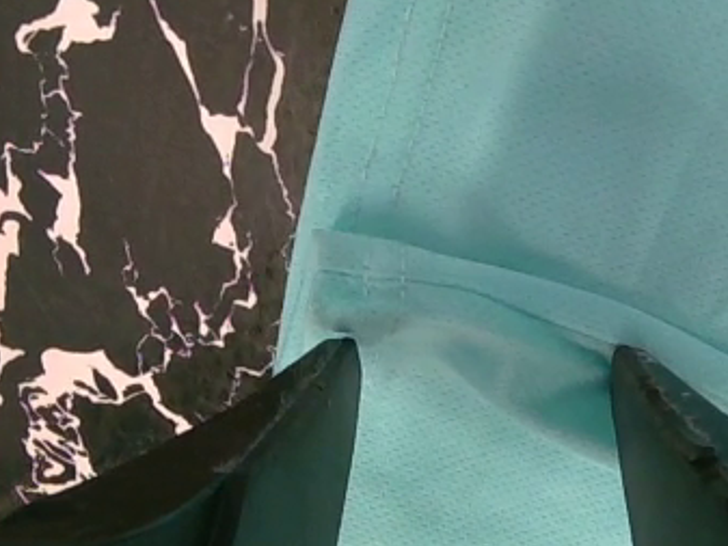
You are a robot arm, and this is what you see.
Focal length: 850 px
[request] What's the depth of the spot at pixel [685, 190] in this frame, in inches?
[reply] 5.1 in
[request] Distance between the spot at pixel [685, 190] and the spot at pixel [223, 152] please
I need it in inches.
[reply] 3.3 in
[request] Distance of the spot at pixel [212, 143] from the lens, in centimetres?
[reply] 16.4 cm
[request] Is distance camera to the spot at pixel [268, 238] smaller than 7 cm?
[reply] no
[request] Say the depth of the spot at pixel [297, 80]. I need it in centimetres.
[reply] 15.2 cm
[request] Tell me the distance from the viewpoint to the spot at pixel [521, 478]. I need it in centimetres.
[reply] 16.2 cm
